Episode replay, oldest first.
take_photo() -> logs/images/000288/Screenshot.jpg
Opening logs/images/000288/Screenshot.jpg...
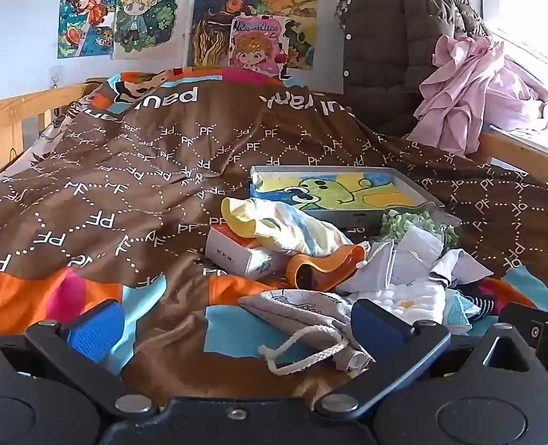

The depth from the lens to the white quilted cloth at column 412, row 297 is 35.6 cm.
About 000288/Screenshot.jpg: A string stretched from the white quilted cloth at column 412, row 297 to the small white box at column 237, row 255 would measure 21.1 cm.
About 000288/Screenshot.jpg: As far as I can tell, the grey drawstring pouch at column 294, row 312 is 30.0 cm from the camera.
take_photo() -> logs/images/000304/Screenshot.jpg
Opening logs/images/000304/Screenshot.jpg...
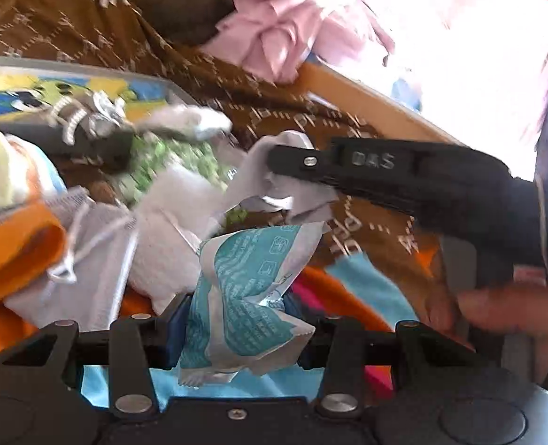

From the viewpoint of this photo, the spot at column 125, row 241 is 18.7 cm away.
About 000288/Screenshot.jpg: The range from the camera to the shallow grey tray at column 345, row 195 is 74.3 cm.
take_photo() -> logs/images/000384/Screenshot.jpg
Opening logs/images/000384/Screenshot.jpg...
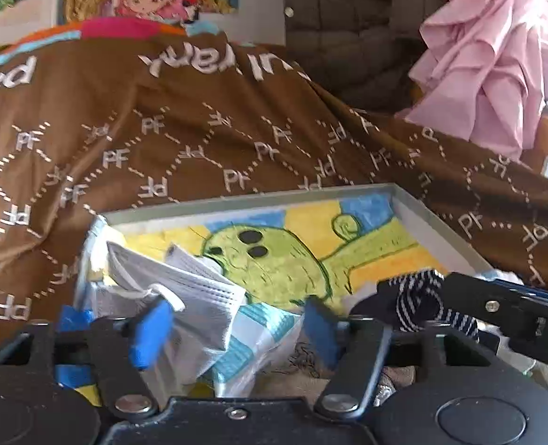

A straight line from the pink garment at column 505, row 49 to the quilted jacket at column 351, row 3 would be 36.2 cm long.
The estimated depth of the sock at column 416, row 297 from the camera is 19.2 cm.
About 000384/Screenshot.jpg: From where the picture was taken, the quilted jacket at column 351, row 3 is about 62.4 cm away.
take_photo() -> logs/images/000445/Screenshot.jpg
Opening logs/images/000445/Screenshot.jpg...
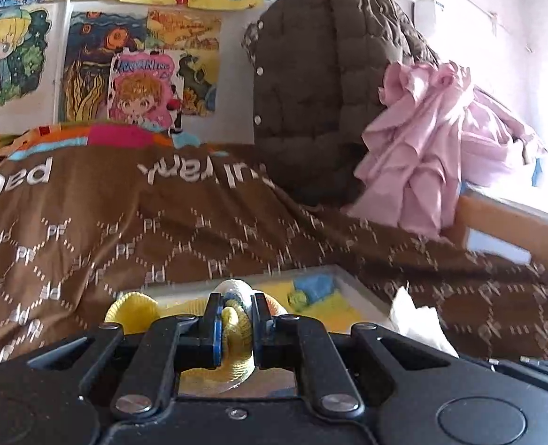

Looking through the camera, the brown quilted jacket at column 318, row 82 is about 83.5 cm away.
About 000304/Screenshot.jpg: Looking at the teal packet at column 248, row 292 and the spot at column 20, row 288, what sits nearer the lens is the teal packet at column 248, row 292.
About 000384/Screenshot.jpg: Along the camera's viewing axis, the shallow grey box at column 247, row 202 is 38.5 cm out.
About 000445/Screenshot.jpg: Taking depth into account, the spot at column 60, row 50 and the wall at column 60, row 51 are 0.4 cm apart.
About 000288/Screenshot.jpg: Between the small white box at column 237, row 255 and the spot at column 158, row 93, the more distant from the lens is the spot at column 158, row 93.
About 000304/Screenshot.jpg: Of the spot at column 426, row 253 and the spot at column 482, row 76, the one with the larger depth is the spot at column 482, row 76.
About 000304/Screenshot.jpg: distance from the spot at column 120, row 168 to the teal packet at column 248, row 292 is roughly 28.2 cm
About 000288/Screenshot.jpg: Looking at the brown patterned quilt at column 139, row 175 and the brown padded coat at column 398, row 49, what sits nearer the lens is the brown patterned quilt.
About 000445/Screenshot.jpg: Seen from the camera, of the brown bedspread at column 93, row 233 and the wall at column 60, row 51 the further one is the wall.
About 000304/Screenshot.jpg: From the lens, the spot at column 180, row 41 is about 79.2 cm away.
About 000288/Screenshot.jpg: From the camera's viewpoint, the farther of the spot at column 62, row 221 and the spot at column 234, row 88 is the spot at column 234, row 88.
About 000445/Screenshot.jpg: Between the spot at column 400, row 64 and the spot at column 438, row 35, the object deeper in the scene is the spot at column 438, row 35.
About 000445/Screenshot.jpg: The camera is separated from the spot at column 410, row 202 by 60.5 cm.
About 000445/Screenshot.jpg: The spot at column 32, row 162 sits 59.0 cm from the camera.
